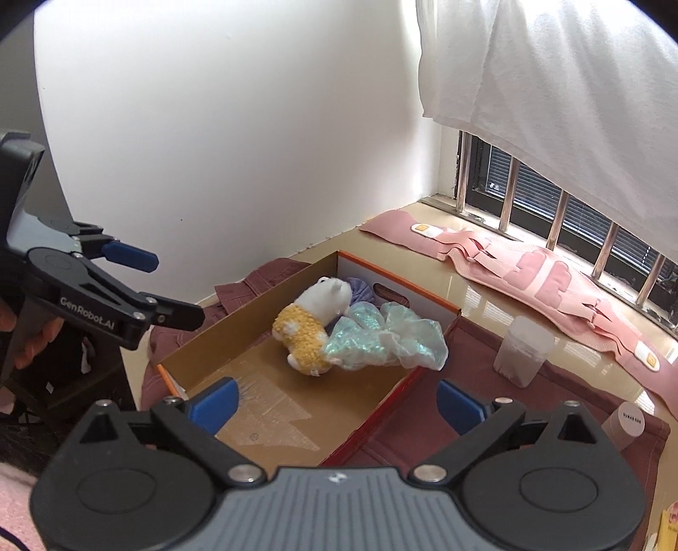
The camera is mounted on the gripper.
1. How far into the scene is the maroon cloth near 563,394, counting from the camera?
351 millimeters.
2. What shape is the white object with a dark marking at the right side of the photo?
It is a cylinder.
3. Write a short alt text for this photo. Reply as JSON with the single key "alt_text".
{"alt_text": "A robotic gripper faces an open cardboard box holding a plush toy and crumpled plastic, near a barred window with a white curtain."}
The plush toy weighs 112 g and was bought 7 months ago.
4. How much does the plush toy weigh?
The plush toy weighs 112 g.
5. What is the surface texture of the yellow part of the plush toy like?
It looks fuzzy and bumpy, like fleece.
6. Find the difference in distance from the camera, the spot at pixel 371,227 versus the open cardboard box near 237,321.
309 millimeters.
